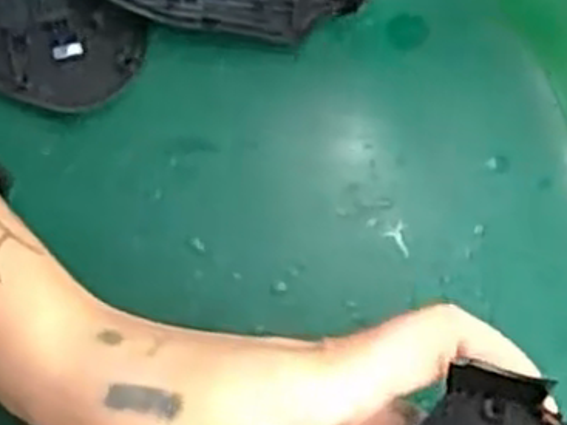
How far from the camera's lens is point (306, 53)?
0.400 m

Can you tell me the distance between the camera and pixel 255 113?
39.2cm

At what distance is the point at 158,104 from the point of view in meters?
0.387

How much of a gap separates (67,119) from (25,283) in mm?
95

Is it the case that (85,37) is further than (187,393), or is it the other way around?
(85,37)

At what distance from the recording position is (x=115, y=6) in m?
0.391

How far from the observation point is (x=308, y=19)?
0.403 metres

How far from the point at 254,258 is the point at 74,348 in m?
0.099

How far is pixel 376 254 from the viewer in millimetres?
386

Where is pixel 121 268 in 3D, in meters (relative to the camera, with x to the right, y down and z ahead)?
(-0.057, 0.020, 0.375)

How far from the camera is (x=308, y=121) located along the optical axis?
393mm

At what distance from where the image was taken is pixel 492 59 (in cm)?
41.8

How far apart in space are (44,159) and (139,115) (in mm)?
39

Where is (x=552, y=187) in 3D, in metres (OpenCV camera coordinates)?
(0.098, -0.009, 0.402)

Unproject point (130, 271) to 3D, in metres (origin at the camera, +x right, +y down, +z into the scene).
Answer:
(-0.054, 0.021, 0.375)

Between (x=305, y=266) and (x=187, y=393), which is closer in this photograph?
(x=187, y=393)

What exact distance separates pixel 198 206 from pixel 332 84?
0.068m

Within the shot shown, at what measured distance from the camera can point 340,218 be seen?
388 mm

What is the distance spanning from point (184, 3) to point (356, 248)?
4.35 inches

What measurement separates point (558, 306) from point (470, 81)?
0.292 ft

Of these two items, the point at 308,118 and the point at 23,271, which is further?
the point at 308,118
